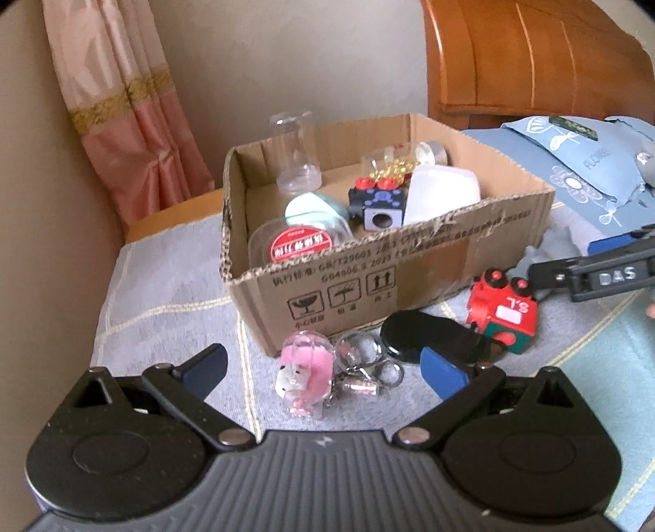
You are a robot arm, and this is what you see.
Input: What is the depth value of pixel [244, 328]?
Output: Approximately 22.7 centimeters
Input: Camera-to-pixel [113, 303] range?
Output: Approximately 26.5 centimeters
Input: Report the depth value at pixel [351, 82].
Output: Approximately 79.0 centimeters
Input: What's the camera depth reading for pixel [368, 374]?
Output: Approximately 18.4 centimeters
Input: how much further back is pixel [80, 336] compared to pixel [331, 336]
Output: Approximately 20.5 centimeters
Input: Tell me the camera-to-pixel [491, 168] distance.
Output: Approximately 25.4 centimeters
